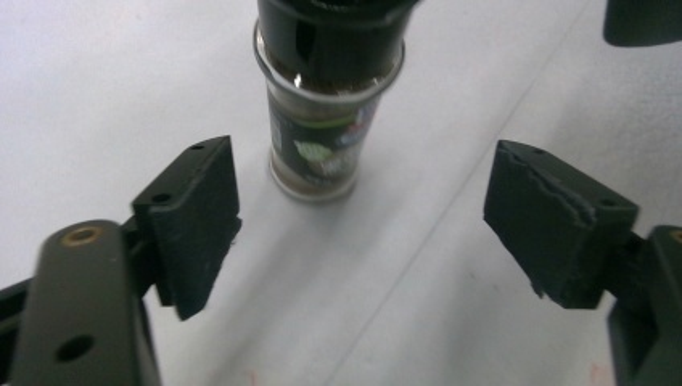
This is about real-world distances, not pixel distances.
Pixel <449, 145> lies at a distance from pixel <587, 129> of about 8.6 cm.
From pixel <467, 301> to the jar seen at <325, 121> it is 10.1 cm.
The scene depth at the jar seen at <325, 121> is 10.0 cm.
